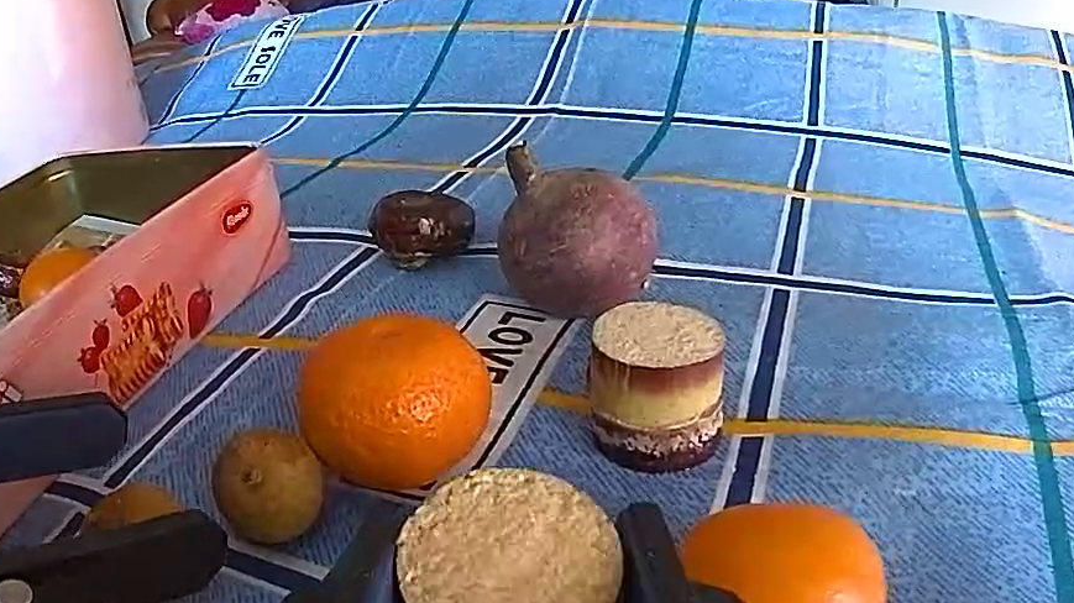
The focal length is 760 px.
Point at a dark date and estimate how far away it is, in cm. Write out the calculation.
Position in the image: (420, 226)
Opposite edges: (367, 229), (475, 229)
Apparent size = 475 - 367 = 108 px
True size ≈ 4.0 cm
Depth = focal length · true size / apparent size = 760 · 4.0 / 108 = 28.1 cm
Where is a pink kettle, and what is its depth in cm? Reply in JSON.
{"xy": [35, 29], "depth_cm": 40.6}
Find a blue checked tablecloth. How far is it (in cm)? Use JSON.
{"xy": [1054, 344], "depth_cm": 19.0}
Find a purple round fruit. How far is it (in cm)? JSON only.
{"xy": [579, 239], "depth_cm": 21.7}
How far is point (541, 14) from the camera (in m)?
0.463
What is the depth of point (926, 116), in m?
0.350
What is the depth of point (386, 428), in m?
0.164
